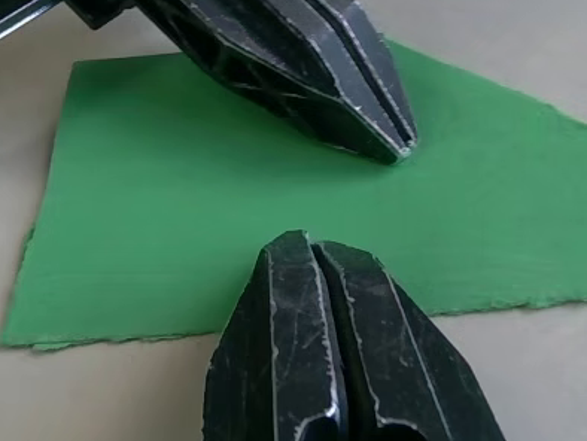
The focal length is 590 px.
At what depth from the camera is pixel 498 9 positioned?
0.491ft

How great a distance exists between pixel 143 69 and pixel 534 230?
10.1 centimetres

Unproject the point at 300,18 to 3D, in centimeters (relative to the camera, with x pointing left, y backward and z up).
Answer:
(-0.1, -11.0, 3.9)

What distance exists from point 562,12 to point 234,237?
101 millimetres

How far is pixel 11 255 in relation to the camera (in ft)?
0.406

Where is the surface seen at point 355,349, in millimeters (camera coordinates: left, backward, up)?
(-7, -67, -14)

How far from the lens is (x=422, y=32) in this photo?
0.147 metres

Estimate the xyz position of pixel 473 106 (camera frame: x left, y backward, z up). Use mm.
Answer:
(-40, -130, 25)

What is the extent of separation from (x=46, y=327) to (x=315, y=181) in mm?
60

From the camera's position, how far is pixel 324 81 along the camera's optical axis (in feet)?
0.362

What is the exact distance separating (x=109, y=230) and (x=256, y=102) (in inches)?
1.65

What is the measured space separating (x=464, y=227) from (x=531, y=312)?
0.019 meters

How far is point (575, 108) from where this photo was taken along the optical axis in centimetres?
12.7

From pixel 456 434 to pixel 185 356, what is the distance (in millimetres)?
56

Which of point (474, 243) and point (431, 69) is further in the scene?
point (431, 69)

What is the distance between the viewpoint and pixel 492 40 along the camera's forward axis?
5.63 inches

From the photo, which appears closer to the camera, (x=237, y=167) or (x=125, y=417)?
(x=125, y=417)

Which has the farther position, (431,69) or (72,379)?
(431,69)

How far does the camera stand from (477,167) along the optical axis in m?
0.119

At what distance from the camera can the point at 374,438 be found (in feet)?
0.196

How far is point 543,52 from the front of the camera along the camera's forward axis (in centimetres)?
13.8
